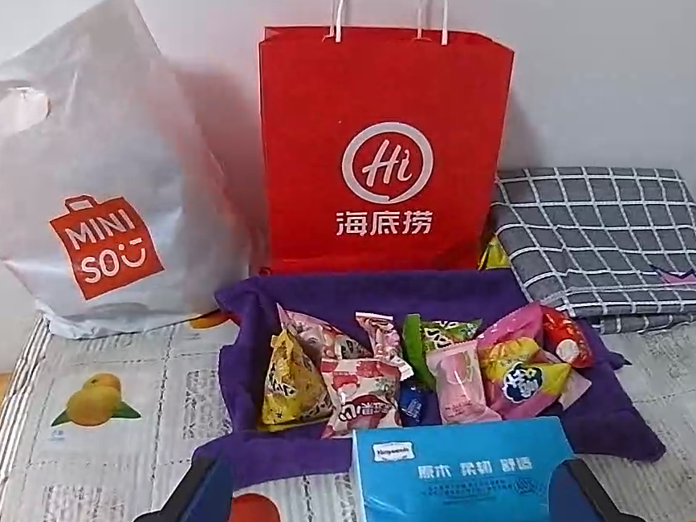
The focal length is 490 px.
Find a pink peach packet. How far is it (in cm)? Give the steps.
Position in the image: (459, 389)
Edges: (436, 393), (482, 380)
Size in pixels = sqrt((482 - 436)**2 + (393 - 380)**2) = 48 px
Physical size ~ 3.8 cm
Depth = focal length * physical size / size in pixels = 490 * 3.8 / 48 = 38.8 cm
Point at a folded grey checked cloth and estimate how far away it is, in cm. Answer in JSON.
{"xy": [606, 235], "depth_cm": 56.5}
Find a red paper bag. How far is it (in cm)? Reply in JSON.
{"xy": [382, 146], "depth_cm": 41.9}
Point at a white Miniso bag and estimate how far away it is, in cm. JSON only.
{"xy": [94, 179], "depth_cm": 33.1}
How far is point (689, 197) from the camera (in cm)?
61.2
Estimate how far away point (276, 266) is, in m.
0.490
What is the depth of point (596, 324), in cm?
50.0
